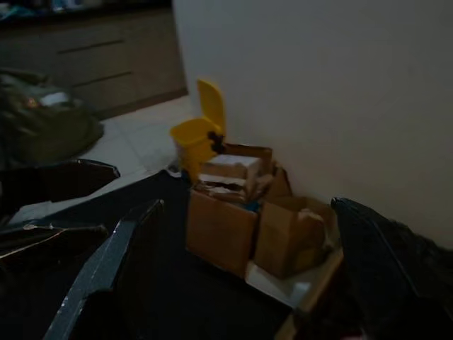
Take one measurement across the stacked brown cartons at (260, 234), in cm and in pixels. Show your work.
True size ~ 33.8 cm
Edge pixels: (238, 275), (289, 183)
Size in the image = sqrt((289 - 238)**2 + (275 - 183)**2) = 105 px
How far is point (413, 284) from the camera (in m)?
0.067
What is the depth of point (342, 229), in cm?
10.1
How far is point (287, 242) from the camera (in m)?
0.799
